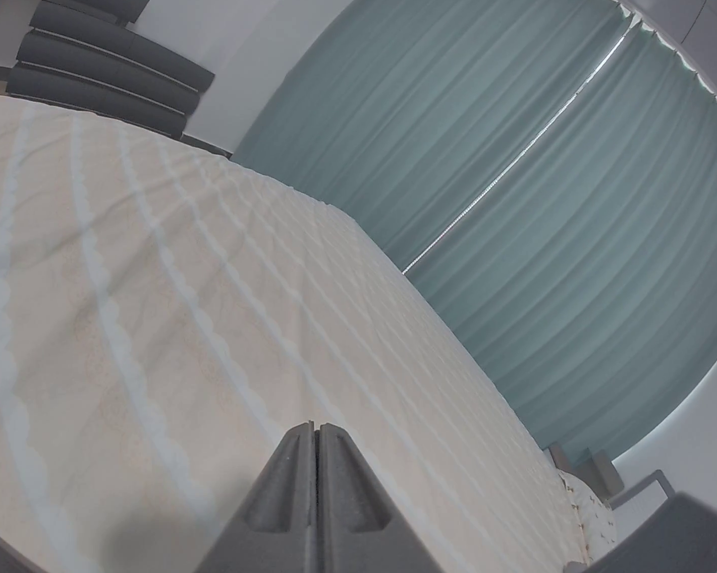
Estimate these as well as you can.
<question>What's the range from the camera to pixel 123,294?
A) 149 mm
B) 49 mm
C) 86 mm</question>
<answer>A</answer>
<question>How far from the camera would you say pixel 452,481 is?
A) 3002 mm
B) 303 mm
C) 651 mm
D) 1398 mm</question>
<answer>B</answer>
<question>Work out which of pixel 264,74 and pixel 293,273 is closer to the camera.
A) pixel 264,74
B) pixel 293,273</question>
<answer>B</answer>
